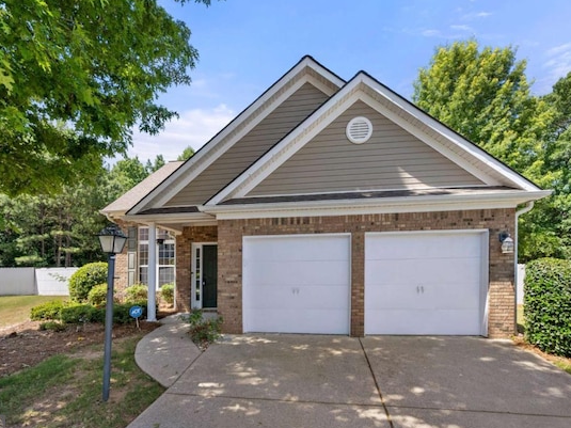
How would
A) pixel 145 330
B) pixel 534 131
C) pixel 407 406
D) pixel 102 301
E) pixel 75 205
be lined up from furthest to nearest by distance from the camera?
pixel 75 205 > pixel 534 131 > pixel 102 301 > pixel 145 330 > pixel 407 406

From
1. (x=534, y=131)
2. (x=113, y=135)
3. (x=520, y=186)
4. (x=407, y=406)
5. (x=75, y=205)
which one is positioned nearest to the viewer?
(x=407, y=406)

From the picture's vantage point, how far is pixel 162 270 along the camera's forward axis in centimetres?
1184

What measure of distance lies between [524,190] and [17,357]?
38.4ft

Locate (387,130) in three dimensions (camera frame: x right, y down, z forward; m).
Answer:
(2.50, -2.05, 7.10)

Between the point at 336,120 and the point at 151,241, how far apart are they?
20.5ft

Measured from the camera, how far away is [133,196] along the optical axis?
12998 mm

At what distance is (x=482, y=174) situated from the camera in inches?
265

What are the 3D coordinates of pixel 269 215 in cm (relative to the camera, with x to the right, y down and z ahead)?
(-41, 2, 707)

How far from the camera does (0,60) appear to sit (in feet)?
9.61

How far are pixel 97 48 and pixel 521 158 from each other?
18.0 metres

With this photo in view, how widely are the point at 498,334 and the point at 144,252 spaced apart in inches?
487

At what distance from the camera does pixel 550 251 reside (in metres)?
17.6

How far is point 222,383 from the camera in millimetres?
4597

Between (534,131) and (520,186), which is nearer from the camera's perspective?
(520,186)

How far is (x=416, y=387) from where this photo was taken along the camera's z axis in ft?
14.7

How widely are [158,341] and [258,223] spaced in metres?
3.57

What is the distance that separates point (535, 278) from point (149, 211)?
9650 millimetres

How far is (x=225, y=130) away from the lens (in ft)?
28.0

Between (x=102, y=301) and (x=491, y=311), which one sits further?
(x=102, y=301)

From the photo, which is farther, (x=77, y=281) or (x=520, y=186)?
(x=77, y=281)

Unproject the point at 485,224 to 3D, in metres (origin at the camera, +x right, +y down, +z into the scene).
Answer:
(4.42, 0.23, 6.51)

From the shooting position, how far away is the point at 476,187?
6.70 m
